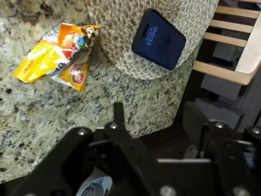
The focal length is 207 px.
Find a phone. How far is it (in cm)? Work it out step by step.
Position in the image: (159, 40)
Edge pixels: (149, 61), (168, 21)
Span in pixels = sqrt((168 - 149)^2 + (61 - 21)^2) = 44 px
True span ≈ 7.3 cm
Distance from the camera = focal length * true span / span in pixels = 207 * 7.3 / 44 = 34.3 cm
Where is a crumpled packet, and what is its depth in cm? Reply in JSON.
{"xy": [48, 60], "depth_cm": 20.1}
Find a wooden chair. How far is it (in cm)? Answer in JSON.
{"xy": [260, 40], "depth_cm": 61.6}
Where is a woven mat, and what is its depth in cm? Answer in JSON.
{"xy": [117, 30], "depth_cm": 29.8}
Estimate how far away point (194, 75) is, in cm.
262.0
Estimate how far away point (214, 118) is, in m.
2.685
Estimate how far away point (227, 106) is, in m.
2.802
